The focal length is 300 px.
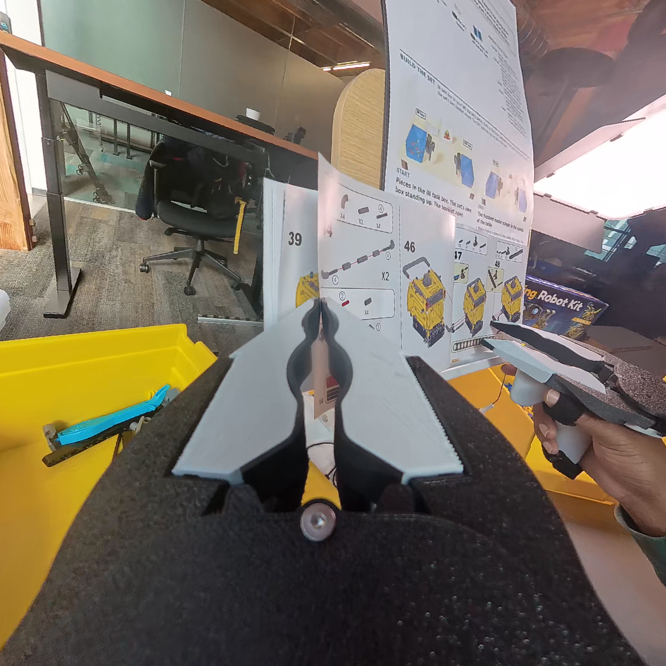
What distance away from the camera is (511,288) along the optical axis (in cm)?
36.8

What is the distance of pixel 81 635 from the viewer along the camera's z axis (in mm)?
40

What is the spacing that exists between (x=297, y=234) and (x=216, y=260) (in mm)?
2254

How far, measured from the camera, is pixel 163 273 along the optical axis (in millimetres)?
2115

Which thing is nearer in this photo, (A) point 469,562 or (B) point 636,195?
(A) point 469,562

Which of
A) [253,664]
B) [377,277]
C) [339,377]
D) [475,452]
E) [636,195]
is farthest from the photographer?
[636,195]

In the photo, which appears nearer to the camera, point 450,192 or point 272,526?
point 272,526

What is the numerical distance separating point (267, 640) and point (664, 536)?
386 millimetres

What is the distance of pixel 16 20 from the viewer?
205.6 cm

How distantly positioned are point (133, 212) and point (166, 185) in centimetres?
147.2

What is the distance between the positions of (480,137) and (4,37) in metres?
1.408

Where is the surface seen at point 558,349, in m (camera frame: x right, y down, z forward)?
(0.229, 0.016, 0.312)

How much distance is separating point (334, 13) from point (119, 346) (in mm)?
4096

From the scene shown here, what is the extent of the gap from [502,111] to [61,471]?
55.1 centimetres

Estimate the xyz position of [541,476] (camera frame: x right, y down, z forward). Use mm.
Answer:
(268, 185, 396)

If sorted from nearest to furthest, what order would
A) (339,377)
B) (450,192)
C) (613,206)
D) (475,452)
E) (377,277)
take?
1. (475,452)
2. (339,377)
3. (377,277)
4. (450,192)
5. (613,206)

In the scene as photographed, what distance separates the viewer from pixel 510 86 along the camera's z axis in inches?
13.77

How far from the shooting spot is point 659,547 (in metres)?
0.266

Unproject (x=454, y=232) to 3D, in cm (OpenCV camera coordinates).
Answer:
(10.3, -8.7, 26.0)

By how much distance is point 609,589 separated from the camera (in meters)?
0.331

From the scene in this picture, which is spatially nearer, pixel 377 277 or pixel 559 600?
pixel 559 600

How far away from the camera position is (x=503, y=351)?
0.964 ft

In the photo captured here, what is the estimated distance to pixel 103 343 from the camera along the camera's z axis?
10.50 inches
